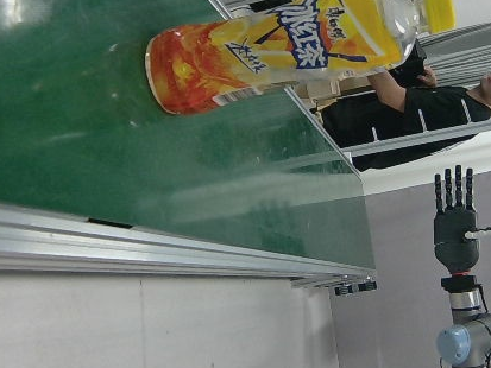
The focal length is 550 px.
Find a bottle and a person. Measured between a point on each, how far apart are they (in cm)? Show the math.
Bottle: pixel (287, 48), depth ≈ 37.6 cm
Person: pixel (440, 101), depth ≈ 208.9 cm
Offset across the image ≈ 51.0 cm
Depth offset = 208.9 - 37.6 = 171.3 cm
Distance = √(offset across the image² + depth offset²) = √(51.0² + 171.3²) = 178.7 cm
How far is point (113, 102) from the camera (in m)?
0.344
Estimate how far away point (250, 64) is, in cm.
38.3
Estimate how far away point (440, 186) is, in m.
1.456
